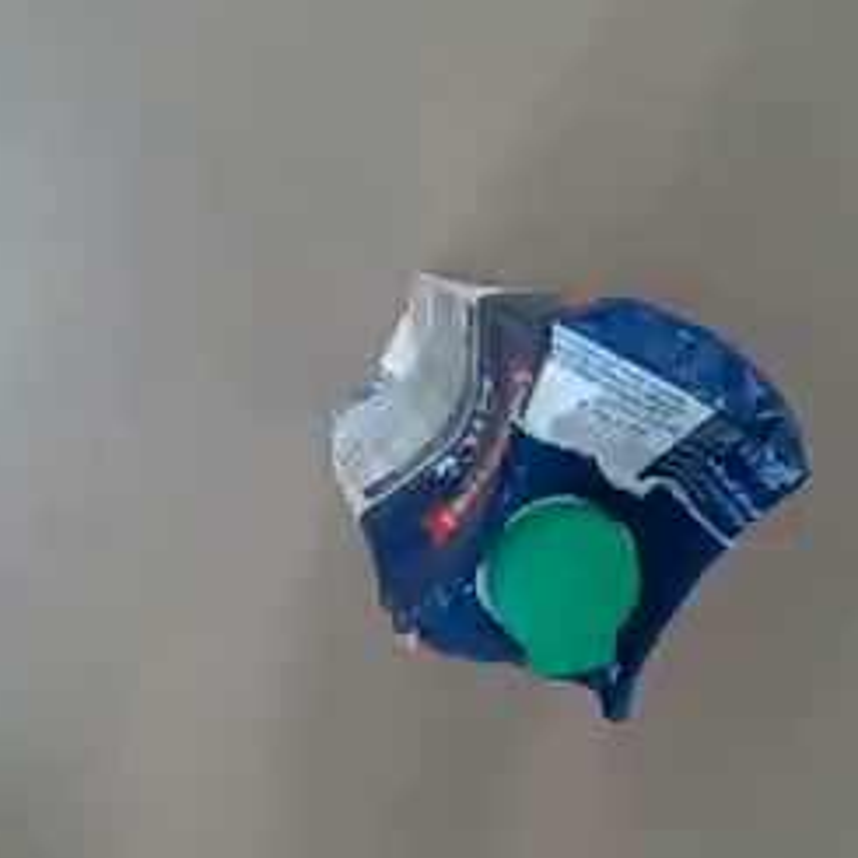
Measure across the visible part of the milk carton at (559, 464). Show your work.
Physical span ~ 8.6 cm
Edges: (447, 652), (654, 307)
Span in pixels = sqrt((654 - 447)**2 + (652 - 307)**2) = 402 px
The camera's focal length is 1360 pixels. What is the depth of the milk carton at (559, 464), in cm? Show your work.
Distance from the camera = focal length * physical span / span in pixels = 1360 * 8.6 / 402 = 29.1 cm
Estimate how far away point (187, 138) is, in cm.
43.1
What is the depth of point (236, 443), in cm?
45.4
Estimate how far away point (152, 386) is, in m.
0.446
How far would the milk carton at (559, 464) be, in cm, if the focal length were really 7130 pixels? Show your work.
Distance from the camera = focal length * physical span / span in pixels = 7130 * 8.6 / 402 = 152.5 cm
